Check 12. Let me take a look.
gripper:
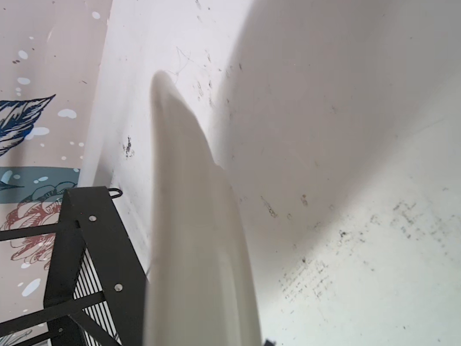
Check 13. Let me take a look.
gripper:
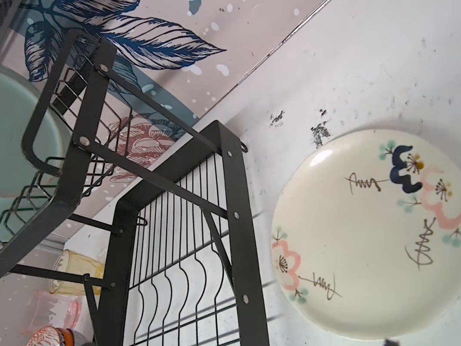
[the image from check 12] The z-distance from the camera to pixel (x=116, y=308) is 11.7 inches.
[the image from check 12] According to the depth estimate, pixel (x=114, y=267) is 13.0 inches from the camera.
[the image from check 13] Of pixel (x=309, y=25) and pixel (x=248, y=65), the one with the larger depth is pixel (x=248, y=65).
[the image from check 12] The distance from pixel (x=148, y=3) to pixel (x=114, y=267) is 11.3 inches.
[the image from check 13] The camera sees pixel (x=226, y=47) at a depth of 22.3 inches.
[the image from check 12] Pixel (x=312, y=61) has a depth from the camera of 7.8 inches.
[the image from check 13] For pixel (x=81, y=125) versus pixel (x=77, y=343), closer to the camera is pixel (x=81, y=125).
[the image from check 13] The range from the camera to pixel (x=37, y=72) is 22.4 inches.
